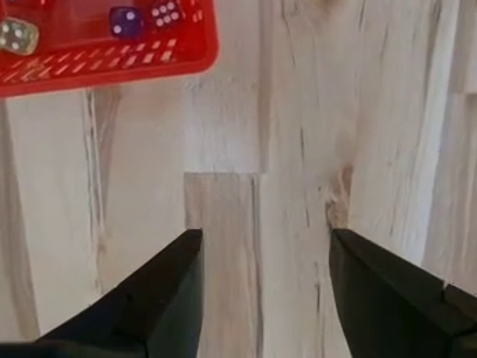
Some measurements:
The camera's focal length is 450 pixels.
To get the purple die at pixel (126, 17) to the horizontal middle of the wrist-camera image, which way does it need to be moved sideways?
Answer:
right
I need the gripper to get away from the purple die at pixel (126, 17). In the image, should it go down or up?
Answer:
down
